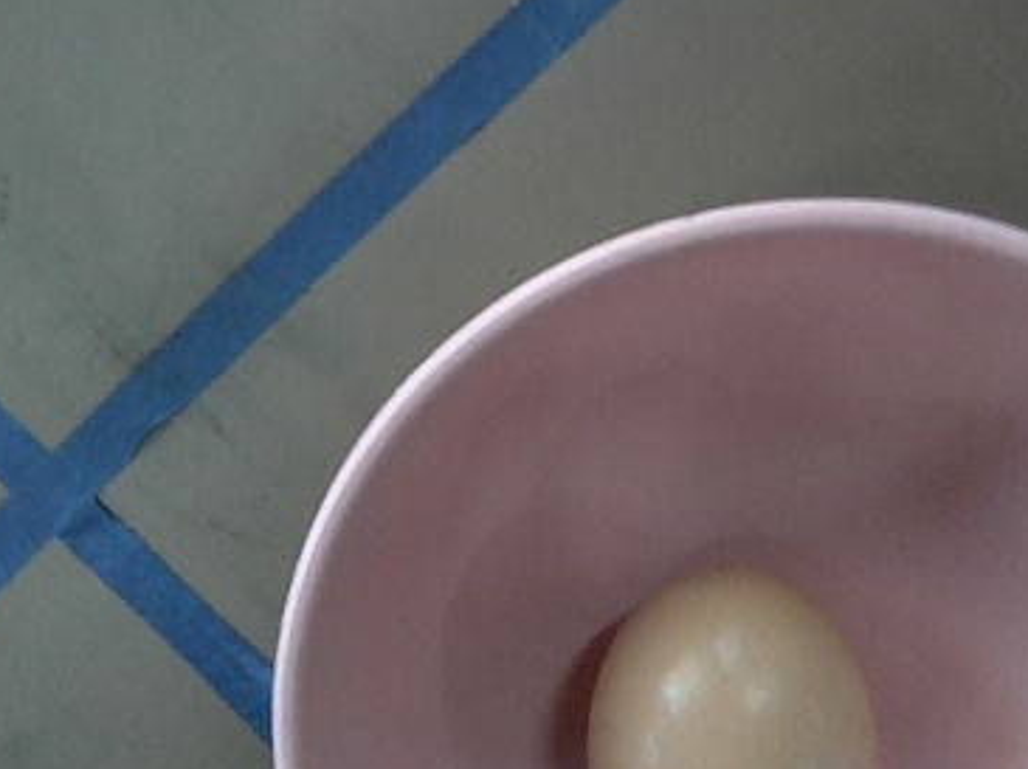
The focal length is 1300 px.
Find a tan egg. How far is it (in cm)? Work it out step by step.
Pixel: (728, 719)
Edges: (590, 767), (877, 767)
Apparent size = 877 - 590 = 287 px
Actual size ≈ 4.1 cm
Depth = focal length · actual size / apparent size = 1300 · 4.1 / 287 = 18.6 cm
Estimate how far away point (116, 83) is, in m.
0.205
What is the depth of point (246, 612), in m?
0.219
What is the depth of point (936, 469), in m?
0.199
